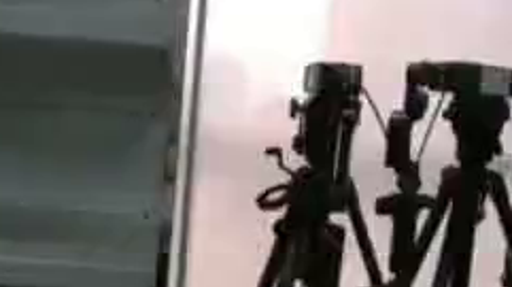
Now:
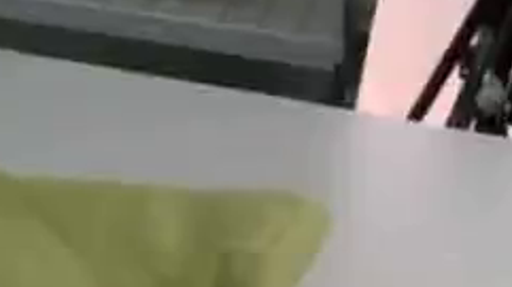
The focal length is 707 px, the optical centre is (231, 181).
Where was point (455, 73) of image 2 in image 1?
out of view
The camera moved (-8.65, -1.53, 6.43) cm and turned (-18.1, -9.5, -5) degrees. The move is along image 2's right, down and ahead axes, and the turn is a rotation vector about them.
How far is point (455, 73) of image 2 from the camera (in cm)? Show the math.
In image 1: out of view, so can't triangulate
Depth by eye ≈ 125.8 cm
